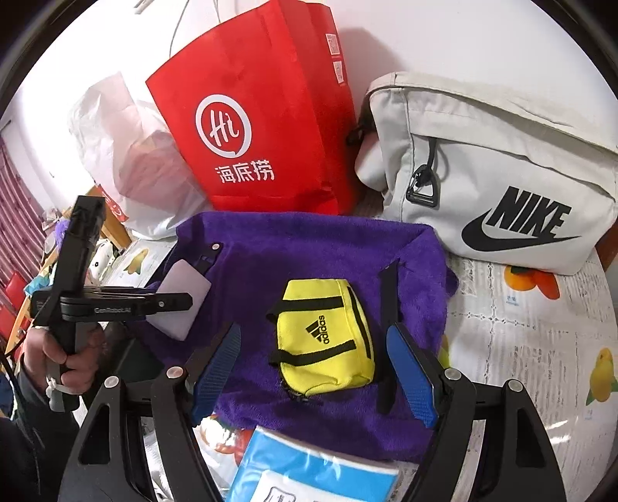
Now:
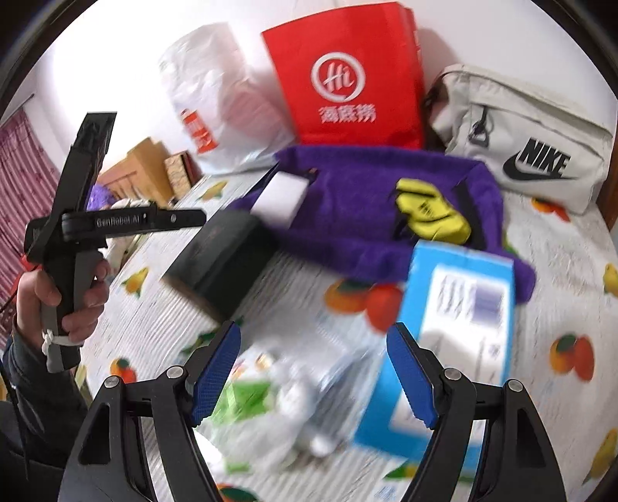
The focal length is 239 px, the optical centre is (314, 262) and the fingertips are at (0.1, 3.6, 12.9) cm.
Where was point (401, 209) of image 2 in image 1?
[279, 340]
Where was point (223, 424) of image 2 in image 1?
out of view
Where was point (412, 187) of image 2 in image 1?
[303, 293]
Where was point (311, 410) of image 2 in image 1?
out of view
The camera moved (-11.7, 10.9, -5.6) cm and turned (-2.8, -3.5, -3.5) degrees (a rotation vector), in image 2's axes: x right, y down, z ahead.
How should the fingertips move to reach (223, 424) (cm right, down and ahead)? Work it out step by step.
Match in image 1: out of view, so can't triangulate
Estimated depth ~ 13.1 cm
Right of the camera ~ -6.4 cm
Down from the camera ~ 11.5 cm
From the fingertips = (right, down, depth) - fingertips = (-6.4, 11.5, 13.1) - (0.1, 3.6, 12.9) = (-6.5, 7.9, 0.2) cm
Between the fingers? no
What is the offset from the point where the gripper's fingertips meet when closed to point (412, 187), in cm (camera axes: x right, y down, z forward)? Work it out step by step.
Match in image 1: (303, 293)
Lens distortion: too large to triangulate
Estimated depth ~ 26.2 cm
Right of the camera ~ 11.9 cm
Down from the camera ~ -9.1 cm
From the fingertips = (right, down, depth) - fingertips = (11.9, -9.1, 26.2) - (0.1, 3.6, 12.9) = (11.8, -12.7, 13.3) cm
Between the fingers? no
